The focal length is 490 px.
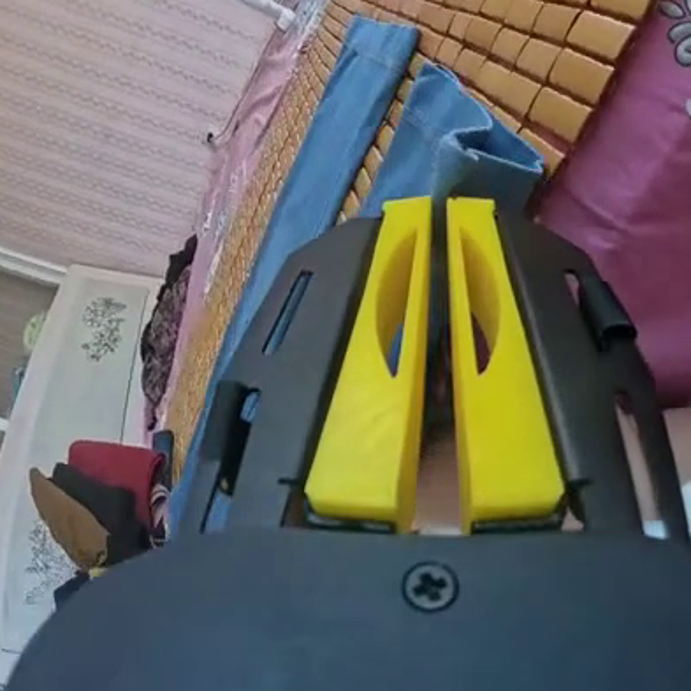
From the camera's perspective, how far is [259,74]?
60.43 inches

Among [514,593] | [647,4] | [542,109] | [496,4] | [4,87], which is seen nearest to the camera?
[514,593]

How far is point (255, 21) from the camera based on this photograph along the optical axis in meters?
1.822

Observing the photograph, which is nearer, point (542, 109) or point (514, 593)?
point (514, 593)

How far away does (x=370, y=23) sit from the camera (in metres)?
0.527

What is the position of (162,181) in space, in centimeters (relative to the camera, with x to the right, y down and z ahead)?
(-92.4, -74.9, 228.2)

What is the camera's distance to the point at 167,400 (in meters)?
1.679

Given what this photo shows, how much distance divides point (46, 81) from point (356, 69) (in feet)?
6.697

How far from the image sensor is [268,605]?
0.055 m

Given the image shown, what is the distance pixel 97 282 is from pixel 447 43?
246.7 cm

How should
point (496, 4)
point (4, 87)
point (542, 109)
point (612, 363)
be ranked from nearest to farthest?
point (612, 363) < point (542, 109) < point (496, 4) < point (4, 87)

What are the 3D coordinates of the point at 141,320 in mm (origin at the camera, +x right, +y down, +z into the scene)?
(-995, -80, 2361)

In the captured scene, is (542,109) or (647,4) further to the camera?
(542,109)

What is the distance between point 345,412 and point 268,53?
1699 millimetres

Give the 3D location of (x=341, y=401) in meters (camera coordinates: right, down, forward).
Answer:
(-0.001, 0.009, 0.078)

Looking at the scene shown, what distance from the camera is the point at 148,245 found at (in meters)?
2.498

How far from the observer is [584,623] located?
0.047 meters

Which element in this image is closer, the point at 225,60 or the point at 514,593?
the point at 514,593

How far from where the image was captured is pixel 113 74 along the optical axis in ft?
6.151

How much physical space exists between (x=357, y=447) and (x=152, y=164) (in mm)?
2482

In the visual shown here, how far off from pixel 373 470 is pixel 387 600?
20 mm

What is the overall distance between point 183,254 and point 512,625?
6.928 ft

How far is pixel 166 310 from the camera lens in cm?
180.2
